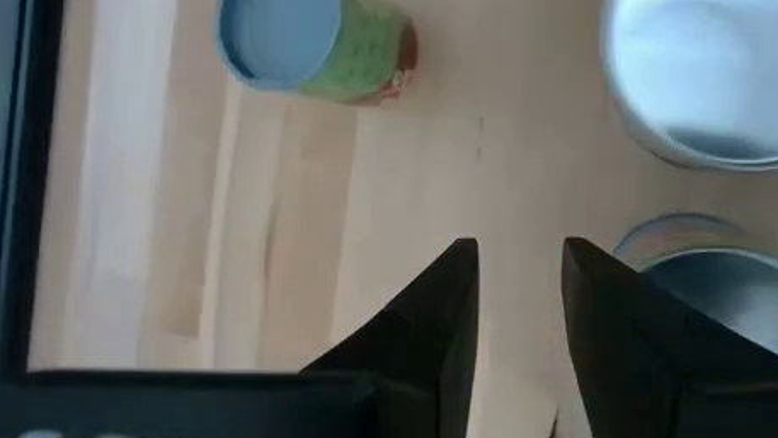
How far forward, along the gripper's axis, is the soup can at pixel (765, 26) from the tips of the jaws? 0.037 meters
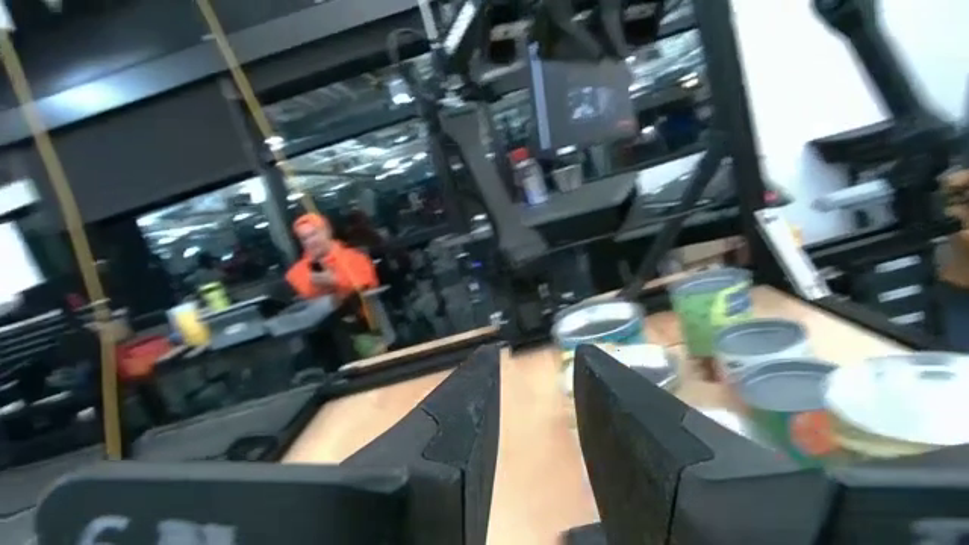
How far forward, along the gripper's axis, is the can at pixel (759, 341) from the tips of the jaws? 0.233 meters
